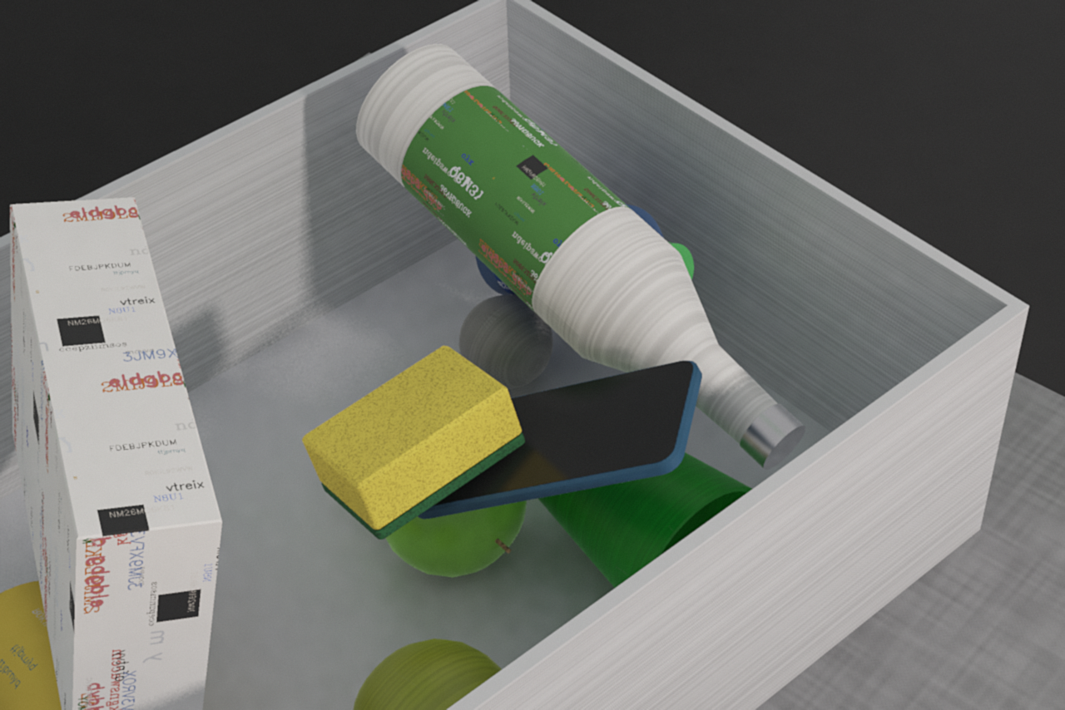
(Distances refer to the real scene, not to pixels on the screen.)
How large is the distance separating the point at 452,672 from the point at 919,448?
25.8 cm

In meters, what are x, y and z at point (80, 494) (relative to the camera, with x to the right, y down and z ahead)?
(-0.185, 0.057, 0.752)

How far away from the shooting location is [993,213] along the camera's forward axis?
223.9cm

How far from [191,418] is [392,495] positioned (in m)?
0.130

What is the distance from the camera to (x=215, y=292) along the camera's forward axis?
3.585 ft

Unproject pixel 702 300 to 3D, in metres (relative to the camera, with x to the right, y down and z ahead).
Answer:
(0.104, -0.033, 1.123)

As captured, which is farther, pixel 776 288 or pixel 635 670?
pixel 776 288

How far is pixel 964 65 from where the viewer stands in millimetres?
2463

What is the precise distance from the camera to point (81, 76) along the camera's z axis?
98.23 inches

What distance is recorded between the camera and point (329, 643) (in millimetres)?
982

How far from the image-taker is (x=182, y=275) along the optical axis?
1.068m

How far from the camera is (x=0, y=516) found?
1.053 metres

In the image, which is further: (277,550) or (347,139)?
(347,139)

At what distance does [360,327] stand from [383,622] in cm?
23.6

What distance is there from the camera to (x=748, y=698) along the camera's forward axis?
935 millimetres

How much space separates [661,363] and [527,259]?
9.0cm

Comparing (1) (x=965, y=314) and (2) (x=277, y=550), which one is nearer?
(1) (x=965, y=314)
